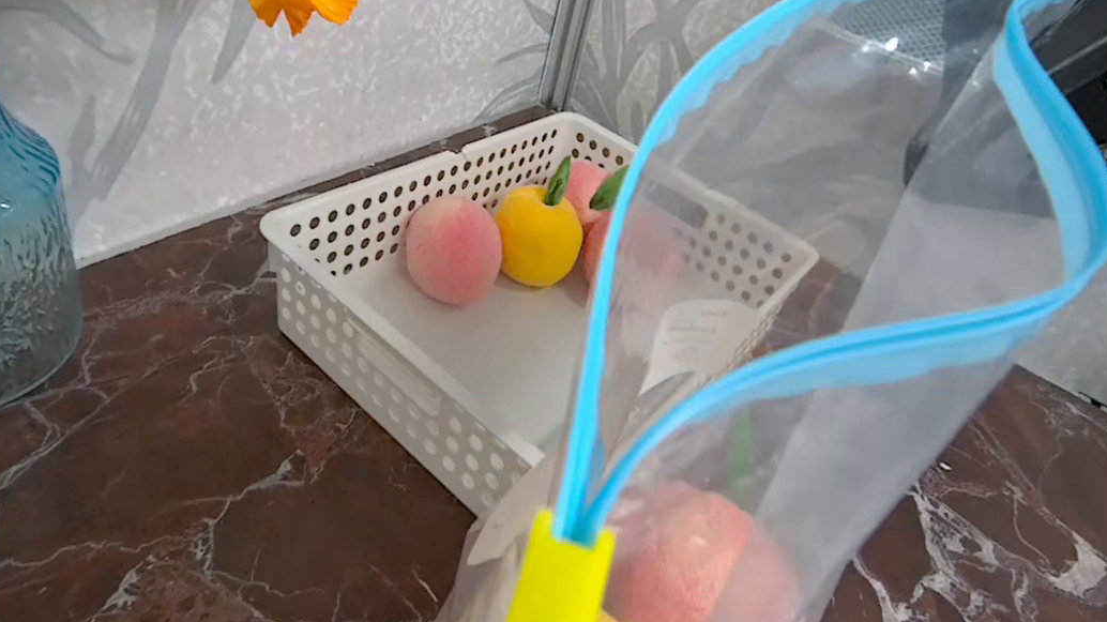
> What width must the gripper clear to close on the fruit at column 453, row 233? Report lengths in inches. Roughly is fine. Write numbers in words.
three inches
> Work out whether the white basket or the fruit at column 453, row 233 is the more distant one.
the fruit
